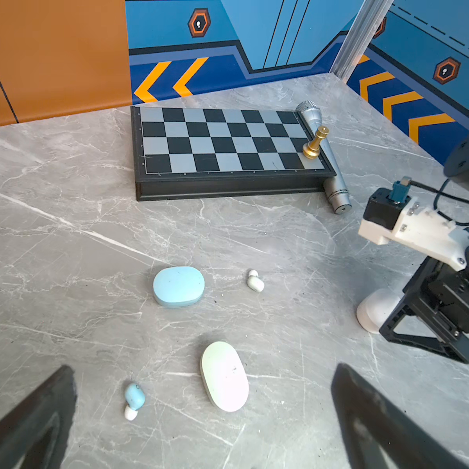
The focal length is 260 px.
Along the gripper's pointing direction, how far is the fingertip plane from the blue case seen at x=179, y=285?
[a] 272 millimeters
[b] 180 millimeters
[b] 180 millimeters
lateral offset of the blue case from the gripper fingers?
[a] left: 26 millimeters
[b] right: 26 millimeters
[a] left: 26 millimeters
